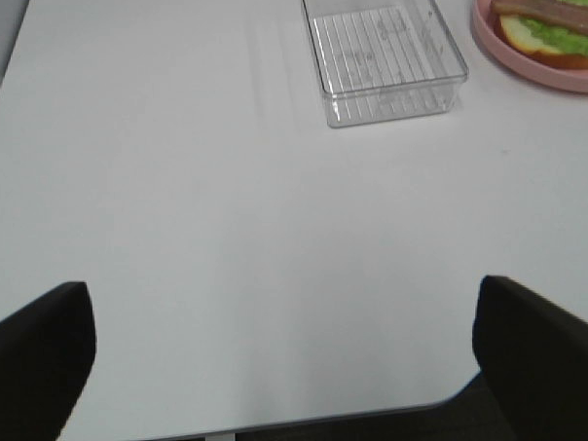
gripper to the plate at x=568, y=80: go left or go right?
right
